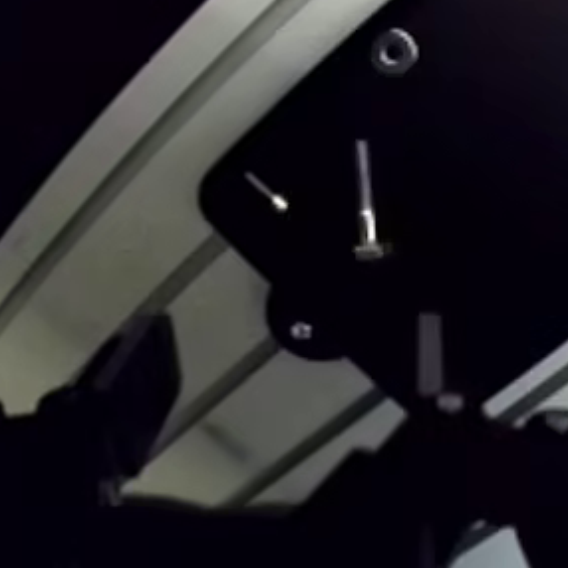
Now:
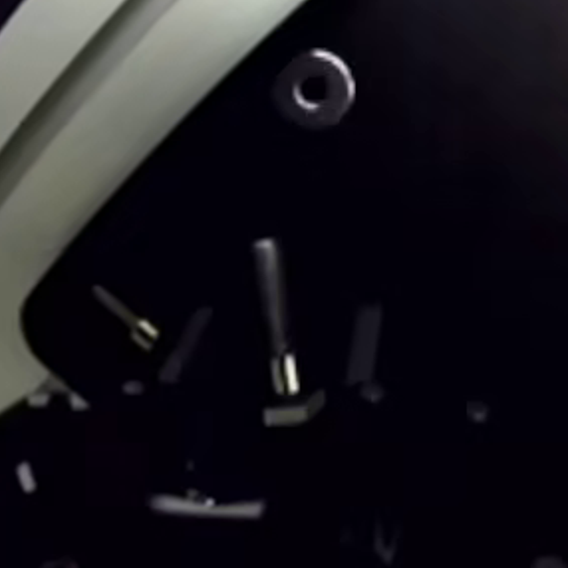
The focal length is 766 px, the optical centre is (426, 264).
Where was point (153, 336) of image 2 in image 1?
[284, 206]
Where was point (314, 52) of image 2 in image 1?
[392, 30]
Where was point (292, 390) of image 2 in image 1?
[371, 238]
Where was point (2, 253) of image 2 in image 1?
[181, 156]
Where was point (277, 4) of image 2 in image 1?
[370, 3]
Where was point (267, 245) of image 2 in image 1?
[361, 144]
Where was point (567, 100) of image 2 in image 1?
[541, 61]
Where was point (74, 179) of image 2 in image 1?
[237, 107]
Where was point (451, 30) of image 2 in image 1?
[472, 20]
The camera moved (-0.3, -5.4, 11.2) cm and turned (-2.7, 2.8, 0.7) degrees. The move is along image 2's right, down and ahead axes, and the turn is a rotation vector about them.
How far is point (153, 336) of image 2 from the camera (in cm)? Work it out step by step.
Same point in image 1: (284, 206)
Lens distortion: too large to triangulate
Depth by eye ≈ 18.2 cm
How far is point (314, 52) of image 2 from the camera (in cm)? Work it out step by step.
Same point in image 1: (392, 30)
Lens distortion: too large to triangulate
Depth by eye ≈ 16.0 cm
